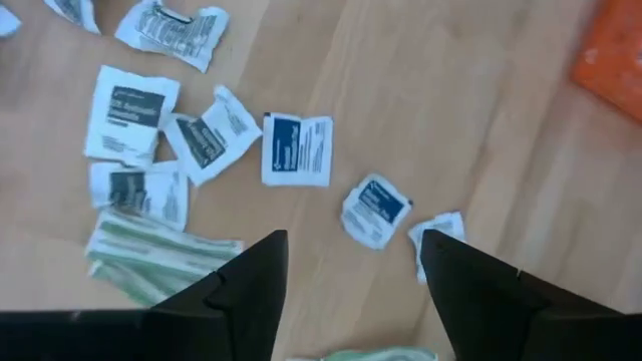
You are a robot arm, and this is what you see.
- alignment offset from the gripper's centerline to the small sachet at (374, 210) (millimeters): 27 to the right / 44 down
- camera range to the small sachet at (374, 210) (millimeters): 238
